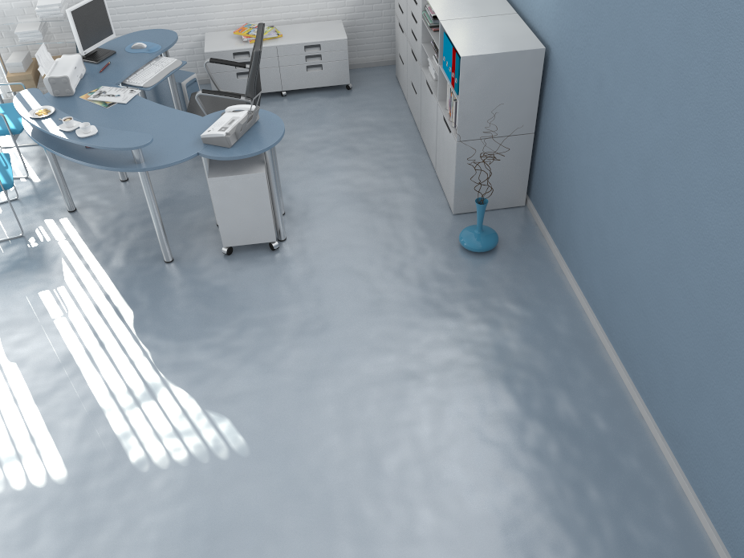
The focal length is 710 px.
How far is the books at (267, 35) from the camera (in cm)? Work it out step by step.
Edges: (245, 37), (279, 31)
Actual size ~ 31.0 cm
Size in pixels = sqrt((279 - 245)**2 + (37 - 31)**2) = 35 px
Distance = focal length * actual size / size in pixels = 710 * 31.0 / 35 = 628.9 cm
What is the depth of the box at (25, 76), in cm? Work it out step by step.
Edges: (7, 81), (38, 66)
Actual size ~ 29.7 cm
Size in pixels = sqrt((38 - 7)**2 + (81 - 66)**2) = 34 px
Distance = focal length * actual size / size in pixels = 710 * 29.7 / 34 = 620.2 cm
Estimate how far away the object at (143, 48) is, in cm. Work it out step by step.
Edges: (125, 47), (161, 47)
Actual size ~ 27.1 cm
Size in pixels = 161 - 125 = 36 px
Distance = focal length * actual size / size in pixels = 710 * 27.1 / 36 = 534.5 cm
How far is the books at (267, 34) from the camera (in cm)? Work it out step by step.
Edges: (241, 34), (281, 36)
Actual size ~ 35.8 cm
Size in pixels = sqrt((281 - 241)**2 + (36 - 34)**2) = 40 px
Distance = focal length * actual size / size in pixels = 710 * 35.8 / 40 = 635.4 cm
